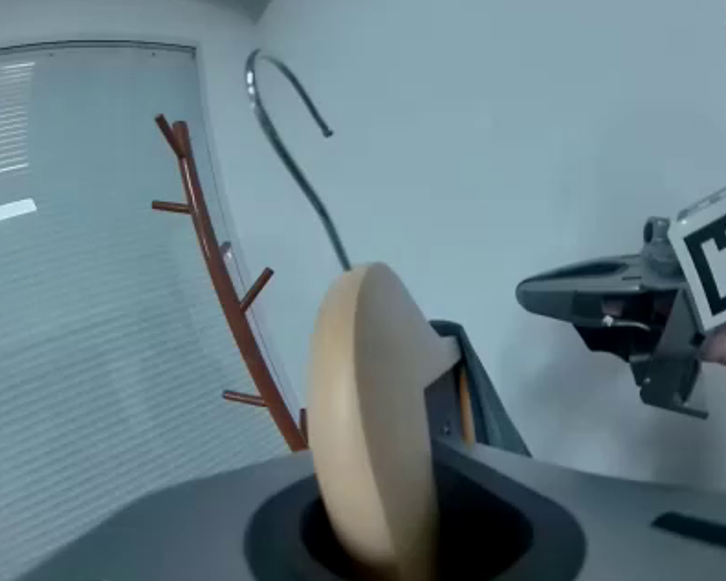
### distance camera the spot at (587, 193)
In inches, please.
12.8 in.

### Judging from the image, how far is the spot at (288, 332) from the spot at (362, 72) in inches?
27.0 in.

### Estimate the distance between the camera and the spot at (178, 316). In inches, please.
26.7 in.

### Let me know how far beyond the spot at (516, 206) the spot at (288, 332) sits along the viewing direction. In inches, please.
15.0 in.

